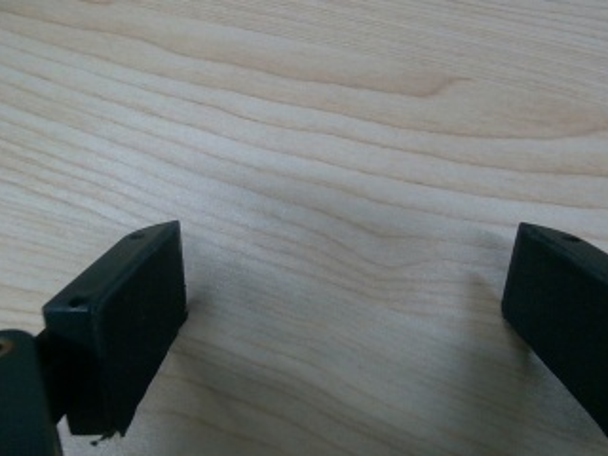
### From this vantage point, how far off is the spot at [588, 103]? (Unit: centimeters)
It's roughly 13 cm from the lens.

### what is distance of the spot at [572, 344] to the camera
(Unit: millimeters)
Depth: 71 mm.

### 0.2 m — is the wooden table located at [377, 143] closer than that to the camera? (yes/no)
Yes

